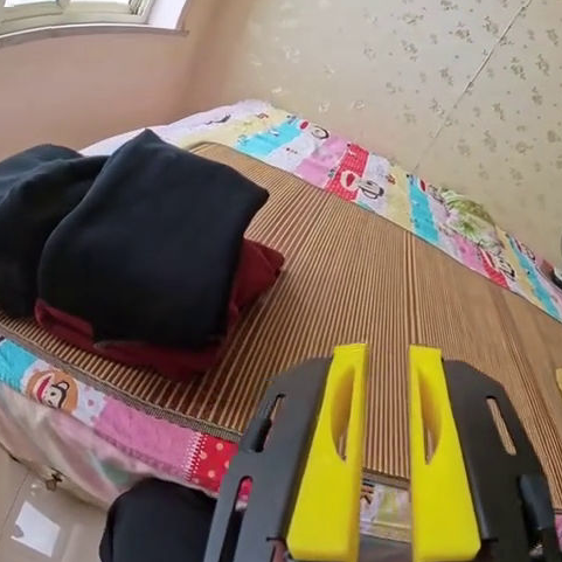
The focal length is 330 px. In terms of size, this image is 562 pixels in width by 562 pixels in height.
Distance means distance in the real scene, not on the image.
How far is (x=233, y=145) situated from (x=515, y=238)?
168.0cm

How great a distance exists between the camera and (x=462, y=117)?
59.63 inches

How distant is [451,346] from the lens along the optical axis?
68.2 centimetres

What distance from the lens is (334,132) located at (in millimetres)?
1797

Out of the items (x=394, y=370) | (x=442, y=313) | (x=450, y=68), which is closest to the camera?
(x=394, y=370)

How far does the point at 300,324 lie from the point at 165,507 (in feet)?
1.231

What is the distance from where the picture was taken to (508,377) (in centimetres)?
64.7

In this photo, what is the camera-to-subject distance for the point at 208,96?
6.203ft

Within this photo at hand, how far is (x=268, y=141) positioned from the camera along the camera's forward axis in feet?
4.259

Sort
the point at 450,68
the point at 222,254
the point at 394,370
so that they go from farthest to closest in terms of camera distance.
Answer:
1. the point at 450,68
2. the point at 394,370
3. the point at 222,254

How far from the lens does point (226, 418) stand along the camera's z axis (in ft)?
1.409

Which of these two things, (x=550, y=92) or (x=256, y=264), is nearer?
(x=256, y=264)

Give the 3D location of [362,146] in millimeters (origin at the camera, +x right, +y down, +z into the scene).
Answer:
(413, -772, 1785)

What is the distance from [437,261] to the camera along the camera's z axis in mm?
1004

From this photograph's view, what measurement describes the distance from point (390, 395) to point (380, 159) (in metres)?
1.511

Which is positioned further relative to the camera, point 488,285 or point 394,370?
point 488,285

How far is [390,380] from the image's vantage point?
55.3cm

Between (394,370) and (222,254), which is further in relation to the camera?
(394,370)

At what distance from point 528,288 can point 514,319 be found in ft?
1.414

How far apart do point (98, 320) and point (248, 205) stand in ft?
0.873

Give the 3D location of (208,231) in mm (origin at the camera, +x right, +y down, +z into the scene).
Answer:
(-94, -63, 433)

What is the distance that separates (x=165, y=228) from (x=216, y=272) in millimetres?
83

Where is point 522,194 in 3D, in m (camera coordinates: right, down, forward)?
(1.342, -0.586, 1.556)
